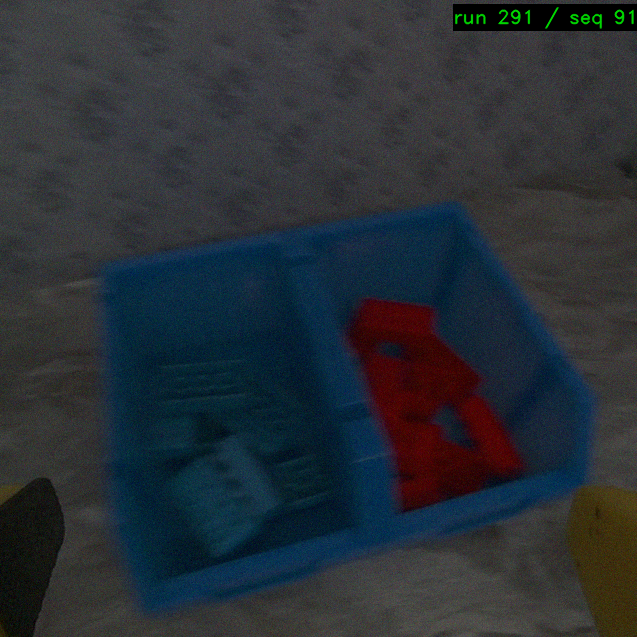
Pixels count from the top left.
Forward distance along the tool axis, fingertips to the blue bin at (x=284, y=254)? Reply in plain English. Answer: Close to 0.318 m.
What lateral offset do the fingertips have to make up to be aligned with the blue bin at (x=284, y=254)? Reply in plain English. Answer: About 0.018 m to the left, I think.
